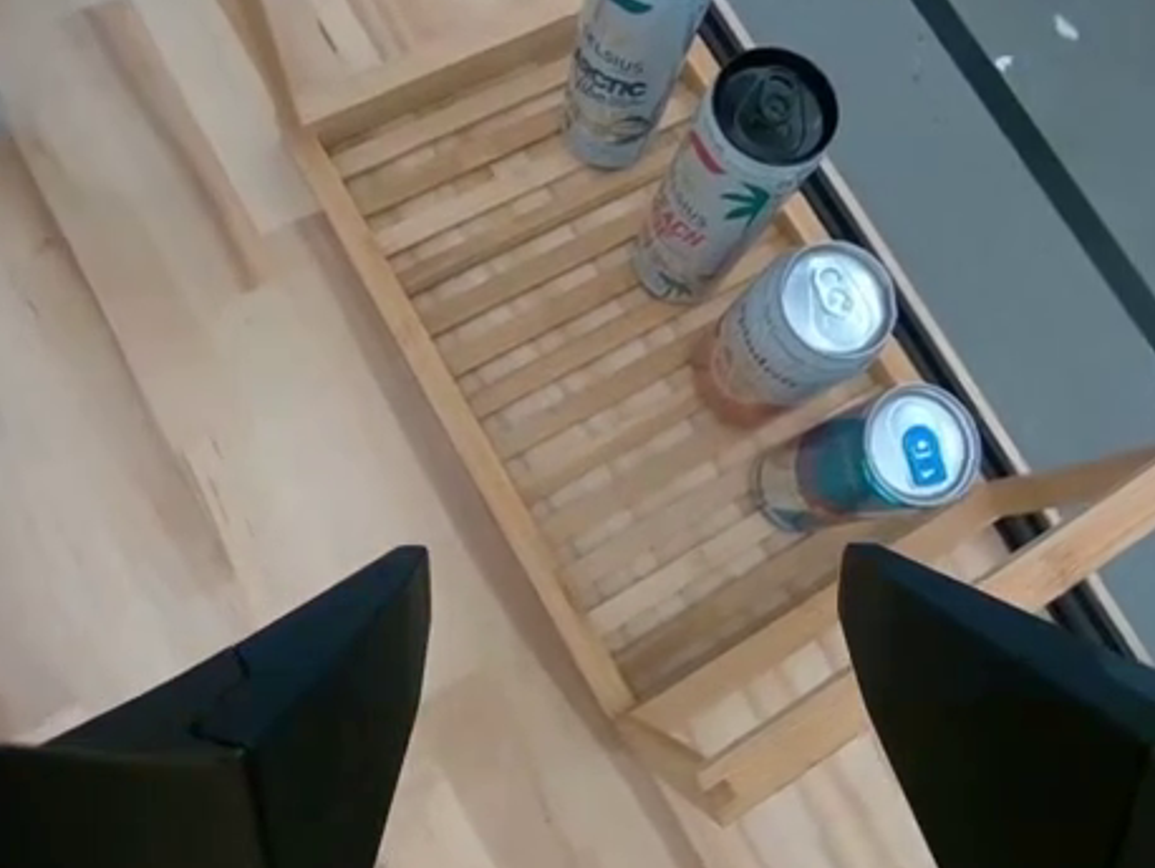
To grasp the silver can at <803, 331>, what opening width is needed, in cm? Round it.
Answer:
Approximately 6 centimetres
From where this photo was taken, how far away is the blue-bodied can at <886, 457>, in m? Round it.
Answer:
Approximately 0.34 metres
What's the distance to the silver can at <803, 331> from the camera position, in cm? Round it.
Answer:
Approximately 36 centimetres
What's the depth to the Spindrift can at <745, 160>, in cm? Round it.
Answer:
Approximately 34 centimetres
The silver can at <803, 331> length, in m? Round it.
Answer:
Approximately 0.10 metres
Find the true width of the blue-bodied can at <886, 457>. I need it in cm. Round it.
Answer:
Approximately 4 centimetres
